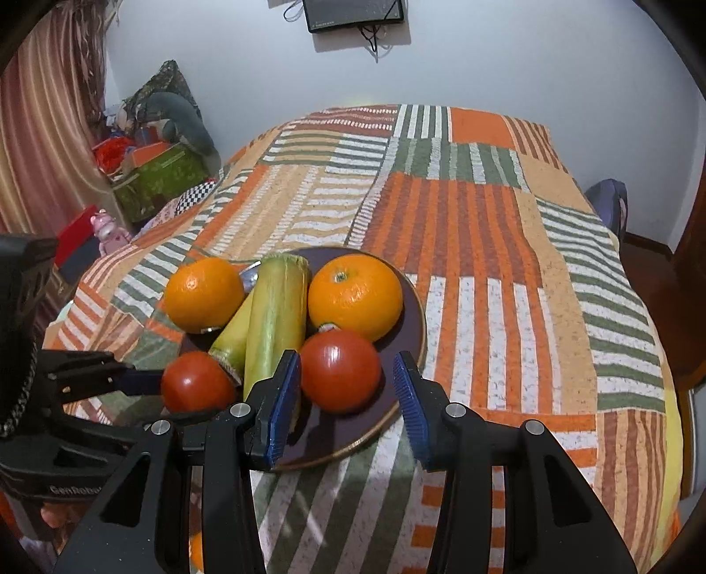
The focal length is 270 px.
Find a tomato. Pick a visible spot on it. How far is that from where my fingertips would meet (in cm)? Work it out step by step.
Where the fingertips would meet: pixel (347, 368), depth ~ 12.9 cm
Tomato: pixel (342, 369), depth ~ 12.9 cm
Forward = object depth - fingertip depth = 12.9 - 12.9 = 0.0 cm
Right of the fingertips ~ -0.3 cm
Down from the fingertips ~ 0.1 cm
Total distance = sqrt(forward**2 + right**2 + down**2) = sqrt(0.0**2 + (-0.3)**2 + 0.1**2) = 0.3 cm
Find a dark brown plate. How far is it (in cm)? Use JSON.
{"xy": [322, 437], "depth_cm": 13.4}
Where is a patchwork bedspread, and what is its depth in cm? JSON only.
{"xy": [538, 323], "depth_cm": 16.5}
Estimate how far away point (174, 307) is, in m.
0.177
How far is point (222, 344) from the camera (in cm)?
17.0
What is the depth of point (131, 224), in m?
1.240
